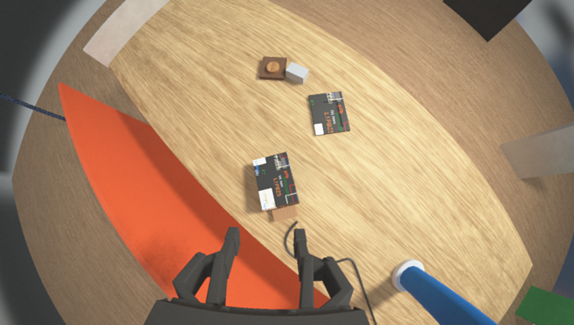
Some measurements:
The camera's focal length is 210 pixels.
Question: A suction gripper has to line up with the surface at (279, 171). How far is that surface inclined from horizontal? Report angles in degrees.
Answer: approx. 12°

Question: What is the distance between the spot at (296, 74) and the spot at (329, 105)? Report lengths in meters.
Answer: approx. 0.112 m

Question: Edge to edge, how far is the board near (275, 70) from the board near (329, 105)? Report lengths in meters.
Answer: approx. 0.077 m

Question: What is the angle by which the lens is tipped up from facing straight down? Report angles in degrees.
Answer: approx. 8°

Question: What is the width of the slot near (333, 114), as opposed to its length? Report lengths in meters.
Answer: approx. 0.035 m

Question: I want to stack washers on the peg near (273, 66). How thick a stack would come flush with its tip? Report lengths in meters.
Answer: approx. 0.011 m

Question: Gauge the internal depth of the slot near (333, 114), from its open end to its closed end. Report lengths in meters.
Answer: approx. 0.005 m

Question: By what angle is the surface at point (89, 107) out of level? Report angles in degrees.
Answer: approx. 90°

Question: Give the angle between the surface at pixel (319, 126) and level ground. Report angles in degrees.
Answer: approx. 0°

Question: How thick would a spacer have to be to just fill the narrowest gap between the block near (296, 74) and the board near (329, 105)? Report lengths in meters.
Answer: approx. 0.036 m

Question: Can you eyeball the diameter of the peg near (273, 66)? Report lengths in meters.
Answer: approx. 0.032 m

